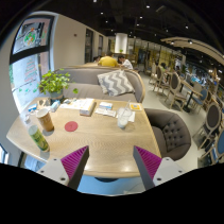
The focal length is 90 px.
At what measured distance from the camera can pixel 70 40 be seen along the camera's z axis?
1824 millimetres

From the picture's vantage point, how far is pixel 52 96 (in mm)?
675

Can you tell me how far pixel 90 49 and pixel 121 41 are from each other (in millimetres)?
1802

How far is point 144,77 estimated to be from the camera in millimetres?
4519

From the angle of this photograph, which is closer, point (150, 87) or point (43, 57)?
point (43, 57)

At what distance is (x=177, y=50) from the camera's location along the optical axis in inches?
153.75

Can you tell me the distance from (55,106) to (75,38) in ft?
9.166

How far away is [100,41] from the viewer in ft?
14.564

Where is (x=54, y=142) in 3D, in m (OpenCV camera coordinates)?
(-0.320, 0.172, 0.424)

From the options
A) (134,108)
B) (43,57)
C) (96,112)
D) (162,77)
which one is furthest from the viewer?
(162,77)

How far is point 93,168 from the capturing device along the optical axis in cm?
35.1

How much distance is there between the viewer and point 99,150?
1.423 feet

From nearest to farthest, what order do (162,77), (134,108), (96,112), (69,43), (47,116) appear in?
(47,116)
(96,112)
(134,108)
(69,43)
(162,77)

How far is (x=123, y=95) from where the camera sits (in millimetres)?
1382

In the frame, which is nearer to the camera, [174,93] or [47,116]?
[47,116]

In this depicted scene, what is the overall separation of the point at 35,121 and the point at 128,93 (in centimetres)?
130.0

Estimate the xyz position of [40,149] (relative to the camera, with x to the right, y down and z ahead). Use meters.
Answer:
(-0.366, 0.191, 0.338)

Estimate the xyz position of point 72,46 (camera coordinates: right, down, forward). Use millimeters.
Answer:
(-1188, -1991, 2070)

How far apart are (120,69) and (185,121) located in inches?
80.04

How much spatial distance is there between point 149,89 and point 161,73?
0.900 meters

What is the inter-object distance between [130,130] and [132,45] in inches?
249.49

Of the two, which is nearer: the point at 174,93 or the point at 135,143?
the point at 135,143

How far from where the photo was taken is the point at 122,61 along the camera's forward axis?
8.751 ft
